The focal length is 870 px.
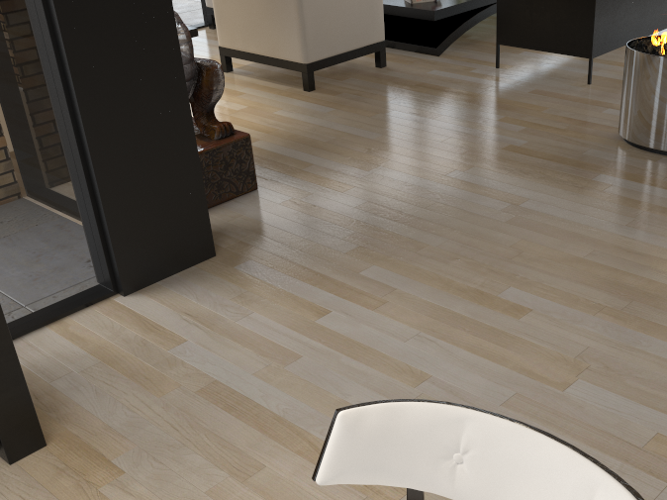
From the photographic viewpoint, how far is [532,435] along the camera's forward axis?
1662mm

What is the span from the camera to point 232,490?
2.59 m

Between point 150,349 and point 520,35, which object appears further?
point 520,35

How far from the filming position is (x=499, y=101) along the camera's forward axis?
5879 millimetres

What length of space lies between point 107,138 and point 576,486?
2.54 metres

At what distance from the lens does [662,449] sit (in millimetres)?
2582

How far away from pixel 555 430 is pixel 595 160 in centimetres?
245

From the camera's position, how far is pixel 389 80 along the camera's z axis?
21.4ft

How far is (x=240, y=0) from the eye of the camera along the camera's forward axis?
6562 millimetres

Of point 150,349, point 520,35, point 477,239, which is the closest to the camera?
point 150,349

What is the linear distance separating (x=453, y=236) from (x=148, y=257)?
54.1 inches

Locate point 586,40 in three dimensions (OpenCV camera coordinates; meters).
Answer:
(1.71, -1.41, 5.99)

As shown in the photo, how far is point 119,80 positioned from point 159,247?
72 centimetres

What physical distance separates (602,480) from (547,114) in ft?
14.2

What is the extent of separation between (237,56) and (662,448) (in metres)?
5.03

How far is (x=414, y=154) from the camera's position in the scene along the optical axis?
16.7 ft

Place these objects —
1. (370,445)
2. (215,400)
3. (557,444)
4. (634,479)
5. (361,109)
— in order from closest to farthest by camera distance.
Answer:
(557,444) < (370,445) < (634,479) < (215,400) < (361,109)

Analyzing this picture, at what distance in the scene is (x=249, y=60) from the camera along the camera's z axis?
22.2 feet

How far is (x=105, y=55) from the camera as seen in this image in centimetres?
346

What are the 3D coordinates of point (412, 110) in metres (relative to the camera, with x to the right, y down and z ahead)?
(0.52, -0.91, 5.84)

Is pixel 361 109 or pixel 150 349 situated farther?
pixel 361 109

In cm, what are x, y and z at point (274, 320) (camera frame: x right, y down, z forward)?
(-23, 28, 350)
